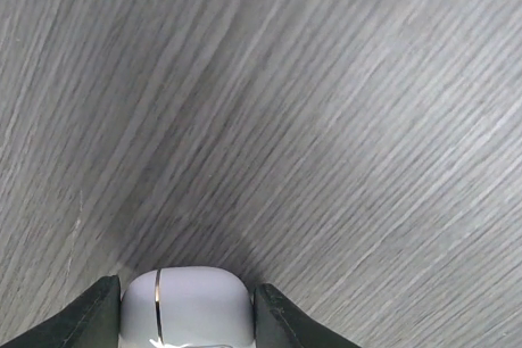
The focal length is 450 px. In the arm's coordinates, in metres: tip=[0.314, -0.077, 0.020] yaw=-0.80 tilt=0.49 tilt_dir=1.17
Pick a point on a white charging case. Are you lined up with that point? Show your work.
White charging case: pixel (188, 338)
Going straight down, the gripper lands at: (186, 294)
Offset right in the image ≈ 0.004 m
Offset up in the image ≈ -0.006 m
Image right, in the arm's axes = (cos(yaw), sin(yaw)) = (cos(-0.80), sin(-0.80)) = (0.697, -0.717)
Image up, in the arm's axes = (-sin(yaw), cos(yaw)) = (0.717, 0.697)
Move = offset right × image right + offset up × image up = 0.004 × (0.697, -0.717) + (-0.006) × (0.717, 0.697) = (-0.002, -0.007) m
New position = tip + move = (0.314, -0.077) + (-0.002, -0.007) = (0.312, -0.084) m
Distance to move = √((-0.002)² + (-0.007)²) = 0.007 m
Lined up (within 0.02 m)? 0.007 < 0.02, so yes
